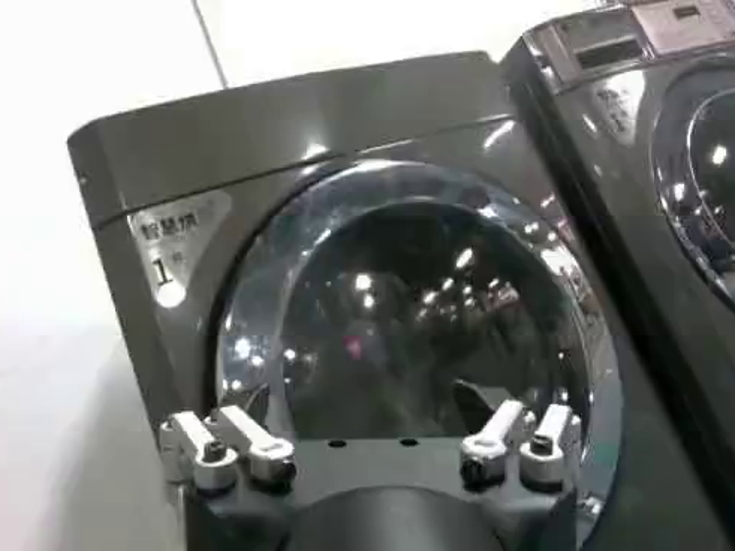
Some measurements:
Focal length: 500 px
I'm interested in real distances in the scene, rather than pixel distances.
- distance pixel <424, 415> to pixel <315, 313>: 19.0 cm
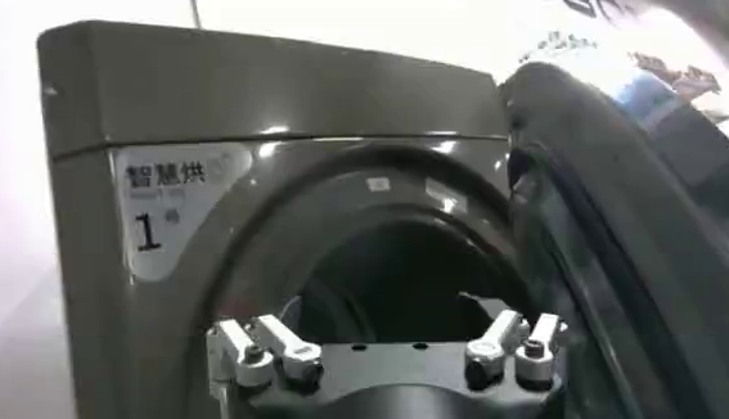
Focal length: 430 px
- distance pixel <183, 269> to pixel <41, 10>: 116.5 cm
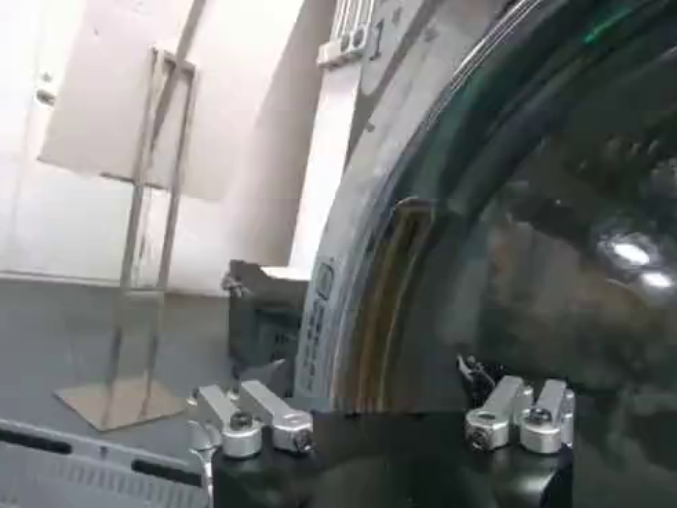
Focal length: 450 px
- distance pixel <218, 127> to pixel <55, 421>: 97.3 cm
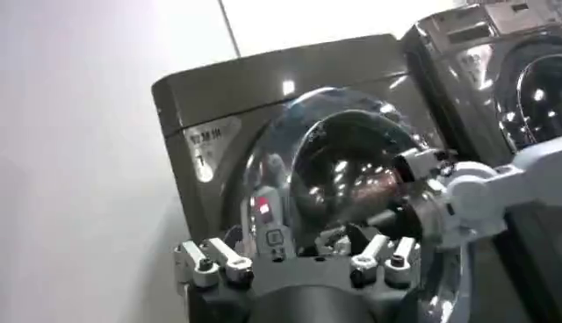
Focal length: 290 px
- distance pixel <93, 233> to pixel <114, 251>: 11.4 cm
